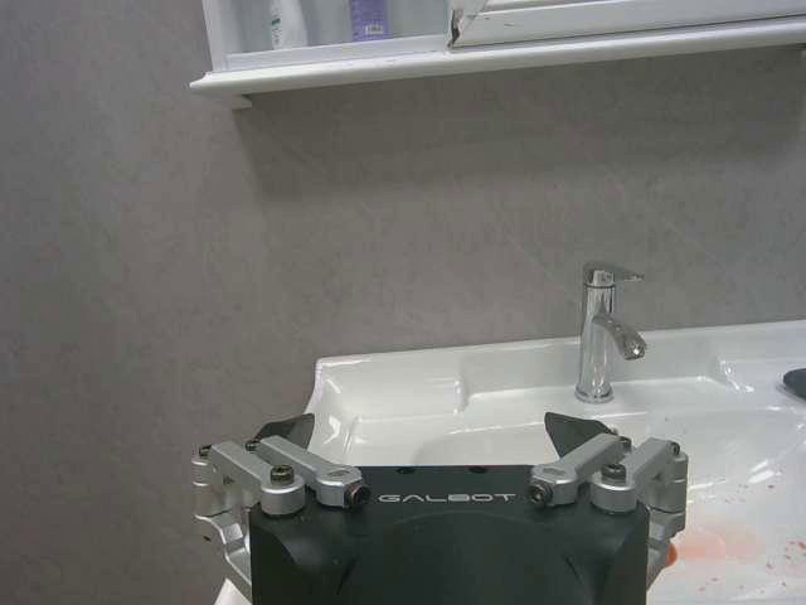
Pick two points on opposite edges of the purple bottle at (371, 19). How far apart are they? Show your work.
Real span: about 4.3 cm
Edges: (351, 21), (387, 18)
Span in the image = sqrt((387 - 351)^2 + (21 - 18)^2) = 36 px
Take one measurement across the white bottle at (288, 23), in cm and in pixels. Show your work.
Real span: about 4.0 cm
Edges: (269, 25), (303, 23)
Span in the image = sqrt((303 - 269)^2 + (25 - 23)^2) = 34 px
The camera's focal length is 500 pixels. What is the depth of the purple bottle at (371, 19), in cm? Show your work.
Depth = focal length * real span / span in the image = 500 * 4.3 / 36 = 59.7 cm
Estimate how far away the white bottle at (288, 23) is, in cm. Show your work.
Depth = focal length * real span / span in the image = 500 * 4.0 / 34 = 58.8 cm
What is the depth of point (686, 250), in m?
0.709
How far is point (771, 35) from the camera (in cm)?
53.6
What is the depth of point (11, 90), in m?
0.666
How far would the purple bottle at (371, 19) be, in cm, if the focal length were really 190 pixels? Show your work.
Depth = focal length * real span / span in the image = 190 * 4.3 / 36 = 22.7 cm
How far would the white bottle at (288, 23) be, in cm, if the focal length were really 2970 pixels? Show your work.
Depth = focal length * real span / span in the image = 2970 * 4.0 / 34 = 349.4 cm
